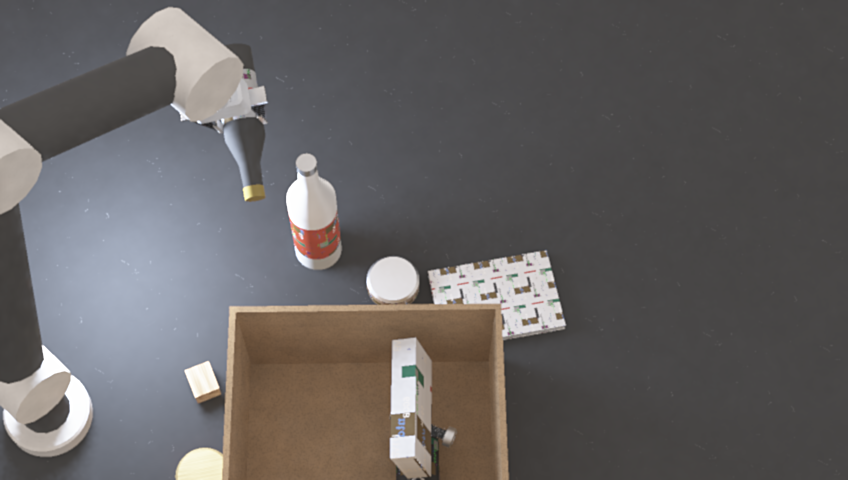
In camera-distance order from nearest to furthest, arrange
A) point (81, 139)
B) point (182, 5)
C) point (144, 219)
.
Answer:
point (81, 139) < point (144, 219) < point (182, 5)

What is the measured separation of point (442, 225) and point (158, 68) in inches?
30.04

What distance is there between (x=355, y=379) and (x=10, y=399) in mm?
543

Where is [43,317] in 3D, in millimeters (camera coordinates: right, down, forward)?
(-620, 126, 2358)

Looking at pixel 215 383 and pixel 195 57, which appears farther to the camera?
pixel 215 383

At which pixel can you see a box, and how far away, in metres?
(411, 408), 2.103 metres

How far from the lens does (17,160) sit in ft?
5.374

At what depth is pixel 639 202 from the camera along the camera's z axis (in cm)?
245.3

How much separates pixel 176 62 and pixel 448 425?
78.2 centimetres

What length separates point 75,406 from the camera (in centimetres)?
225.6

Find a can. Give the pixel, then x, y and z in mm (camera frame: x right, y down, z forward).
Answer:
(393, 281), at (-50, 67, 2350)

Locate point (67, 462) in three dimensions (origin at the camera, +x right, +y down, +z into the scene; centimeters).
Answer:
(-55.5, 34.7, 225.3)

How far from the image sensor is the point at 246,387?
7.400ft

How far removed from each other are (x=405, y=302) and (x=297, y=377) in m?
0.212

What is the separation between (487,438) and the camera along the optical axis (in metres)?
2.270

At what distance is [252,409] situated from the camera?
2288mm

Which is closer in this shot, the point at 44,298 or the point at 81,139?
the point at 81,139

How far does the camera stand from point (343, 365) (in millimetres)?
2321

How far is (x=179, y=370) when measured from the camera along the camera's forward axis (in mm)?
2319
